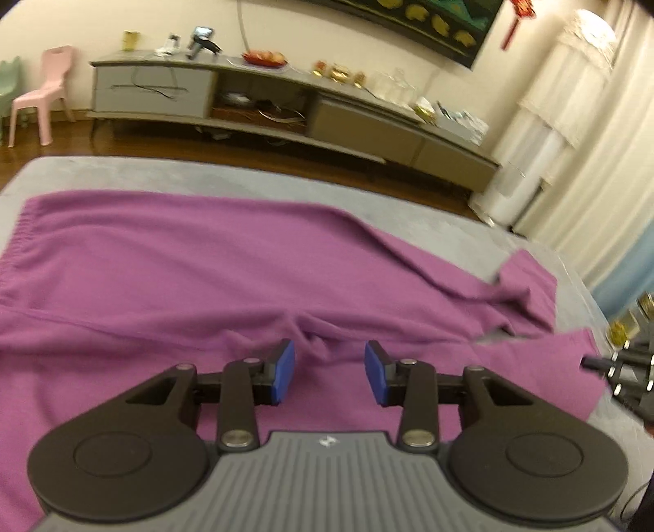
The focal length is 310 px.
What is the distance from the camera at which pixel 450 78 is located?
1484 millimetres

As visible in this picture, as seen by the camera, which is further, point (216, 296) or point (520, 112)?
point (520, 112)

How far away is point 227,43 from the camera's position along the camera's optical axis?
118.4 centimetres

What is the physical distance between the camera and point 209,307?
0.240 m

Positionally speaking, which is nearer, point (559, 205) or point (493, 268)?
point (493, 268)

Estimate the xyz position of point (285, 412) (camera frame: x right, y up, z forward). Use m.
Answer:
(-0.032, -0.096, 0.204)

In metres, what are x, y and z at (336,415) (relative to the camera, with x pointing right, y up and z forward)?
(0.005, -0.102, 0.215)

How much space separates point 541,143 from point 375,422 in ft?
6.489

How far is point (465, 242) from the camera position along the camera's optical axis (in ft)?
1.634

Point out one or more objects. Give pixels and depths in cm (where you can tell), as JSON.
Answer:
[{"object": "pink chair", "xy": [37, 98]}, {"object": "long grey TV cabinet", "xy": [286, 111], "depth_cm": 140.3}, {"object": "green chair", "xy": [7, 88]}]

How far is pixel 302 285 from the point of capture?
0.292 m

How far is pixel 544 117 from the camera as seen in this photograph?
1.296 meters

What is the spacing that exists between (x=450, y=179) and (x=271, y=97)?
3.703 feet

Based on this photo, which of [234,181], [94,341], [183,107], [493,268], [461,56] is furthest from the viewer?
[461,56]

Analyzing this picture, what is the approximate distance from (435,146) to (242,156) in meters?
1.022

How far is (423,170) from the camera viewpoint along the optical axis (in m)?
1.604

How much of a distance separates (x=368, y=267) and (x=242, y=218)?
0.155 metres

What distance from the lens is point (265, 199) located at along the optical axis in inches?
14.37
